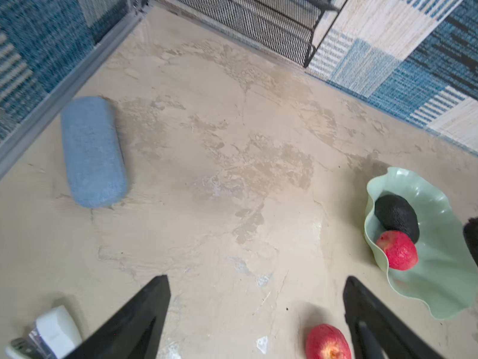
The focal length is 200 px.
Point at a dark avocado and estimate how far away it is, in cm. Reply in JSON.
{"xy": [396, 214], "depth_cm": 35.5}
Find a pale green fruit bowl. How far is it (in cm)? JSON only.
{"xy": [442, 281], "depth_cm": 34.8}
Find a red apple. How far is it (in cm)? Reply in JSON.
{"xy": [394, 242], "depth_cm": 32.9}
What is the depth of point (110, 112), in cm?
29.7
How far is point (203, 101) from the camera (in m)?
0.390
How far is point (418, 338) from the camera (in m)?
0.060
